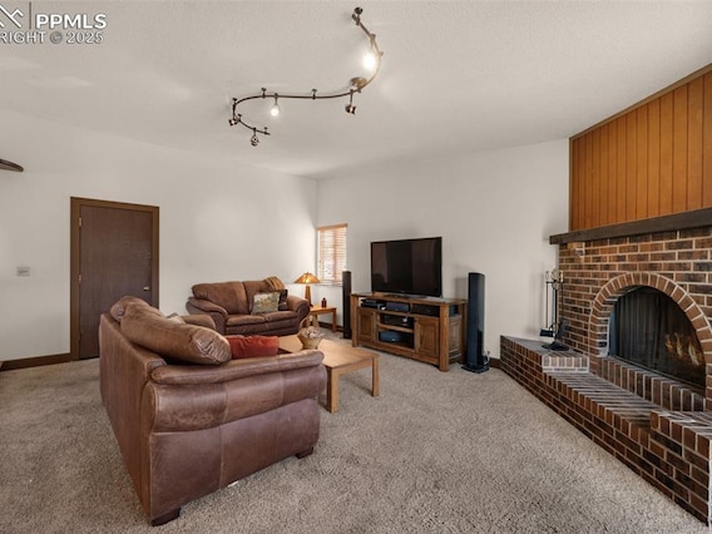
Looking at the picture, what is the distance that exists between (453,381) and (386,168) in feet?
10.7

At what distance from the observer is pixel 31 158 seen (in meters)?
3.70

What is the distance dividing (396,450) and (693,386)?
2033mm

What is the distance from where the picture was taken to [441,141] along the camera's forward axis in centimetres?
406

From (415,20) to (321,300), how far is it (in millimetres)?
4761

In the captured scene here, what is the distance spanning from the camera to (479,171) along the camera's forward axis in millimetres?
4365

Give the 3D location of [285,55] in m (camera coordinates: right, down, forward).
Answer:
(-0.50, -1.48, 2.41)

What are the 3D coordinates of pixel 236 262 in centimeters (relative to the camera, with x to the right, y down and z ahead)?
(-188, -7, 537)

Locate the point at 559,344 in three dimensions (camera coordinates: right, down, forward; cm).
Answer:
(201, 76, 346)

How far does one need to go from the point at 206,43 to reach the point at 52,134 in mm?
2842

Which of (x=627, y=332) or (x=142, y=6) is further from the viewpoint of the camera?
(x=627, y=332)

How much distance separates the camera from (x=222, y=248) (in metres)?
5.21

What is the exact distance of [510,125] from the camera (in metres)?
3.53

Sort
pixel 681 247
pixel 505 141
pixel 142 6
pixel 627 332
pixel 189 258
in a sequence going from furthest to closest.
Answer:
pixel 189 258, pixel 505 141, pixel 627 332, pixel 681 247, pixel 142 6

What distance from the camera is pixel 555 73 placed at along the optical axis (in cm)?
257

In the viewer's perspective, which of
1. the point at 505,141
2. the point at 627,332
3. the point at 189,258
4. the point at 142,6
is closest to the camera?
the point at 142,6

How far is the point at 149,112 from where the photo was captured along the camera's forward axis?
341cm

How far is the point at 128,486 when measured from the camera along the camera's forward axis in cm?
183

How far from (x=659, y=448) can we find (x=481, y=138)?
124 inches

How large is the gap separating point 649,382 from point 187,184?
5.43m

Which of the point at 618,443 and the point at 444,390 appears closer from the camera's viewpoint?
the point at 618,443

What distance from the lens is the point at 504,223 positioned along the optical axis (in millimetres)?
4146
